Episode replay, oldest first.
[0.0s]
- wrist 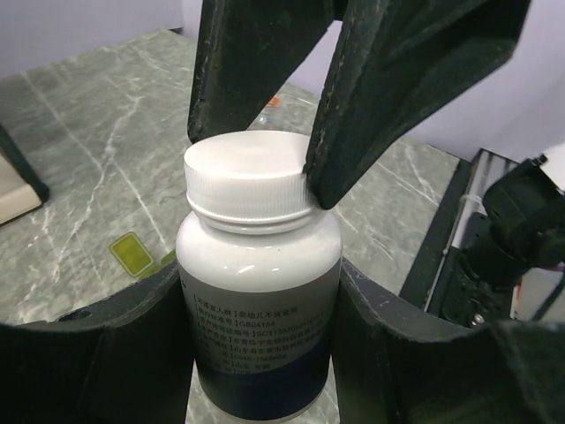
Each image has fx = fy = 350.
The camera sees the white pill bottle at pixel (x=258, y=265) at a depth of 3.3 inches.
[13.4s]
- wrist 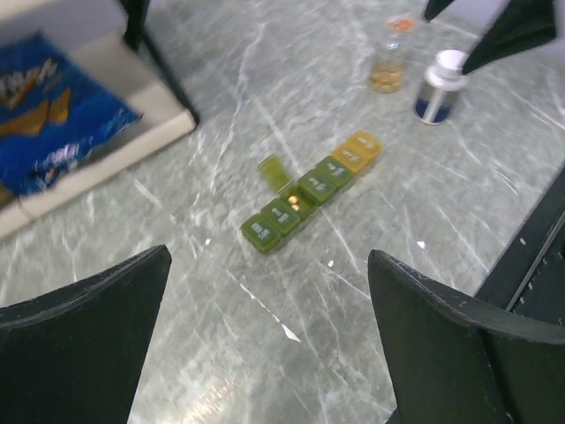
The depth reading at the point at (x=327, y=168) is 16.4 inches.
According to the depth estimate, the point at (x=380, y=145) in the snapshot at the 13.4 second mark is 17.0 inches from the camera.
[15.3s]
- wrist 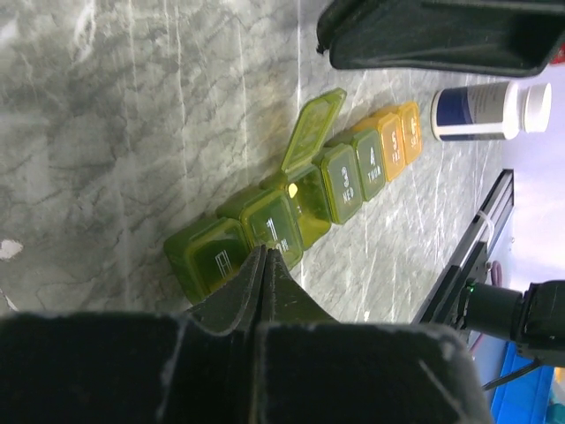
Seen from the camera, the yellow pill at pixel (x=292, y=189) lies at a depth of 6.7 inches.
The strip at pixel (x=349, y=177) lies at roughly 7.7 inches from the camera.
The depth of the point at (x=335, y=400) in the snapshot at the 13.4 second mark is 12.4 inches.
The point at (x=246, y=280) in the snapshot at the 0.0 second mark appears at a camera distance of 3.3 inches.
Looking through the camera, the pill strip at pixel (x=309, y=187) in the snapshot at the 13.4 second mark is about 15.8 inches away.
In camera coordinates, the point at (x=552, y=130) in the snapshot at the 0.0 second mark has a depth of 21.6 inches.
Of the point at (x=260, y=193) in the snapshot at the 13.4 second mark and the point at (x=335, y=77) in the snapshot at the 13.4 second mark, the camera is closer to the point at (x=260, y=193) in the snapshot at the 13.4 second mark.
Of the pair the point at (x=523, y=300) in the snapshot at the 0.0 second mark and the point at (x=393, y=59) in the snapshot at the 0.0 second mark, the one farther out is the point at (x=523, y=300) in the snapshot at the 0.0 second mark.
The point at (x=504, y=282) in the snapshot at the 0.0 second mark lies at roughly 15.4 inches from the camera.
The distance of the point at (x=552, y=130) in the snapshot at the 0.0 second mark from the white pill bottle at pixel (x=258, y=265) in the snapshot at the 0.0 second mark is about 25.8 inches.
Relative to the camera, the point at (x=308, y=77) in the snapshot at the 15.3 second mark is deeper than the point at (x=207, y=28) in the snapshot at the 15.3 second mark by 2.0 inches.
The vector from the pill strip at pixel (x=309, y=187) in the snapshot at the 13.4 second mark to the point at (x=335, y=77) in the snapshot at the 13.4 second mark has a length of 9.0 inches.
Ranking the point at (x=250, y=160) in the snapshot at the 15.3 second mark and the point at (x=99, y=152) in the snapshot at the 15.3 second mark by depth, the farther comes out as the point at (x=250, y=160) in the snapshot at the 15.3 second mark.
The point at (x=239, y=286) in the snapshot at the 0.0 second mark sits 3.3 inches from the camera.
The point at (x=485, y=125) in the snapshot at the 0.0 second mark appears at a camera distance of 23.4 inches.
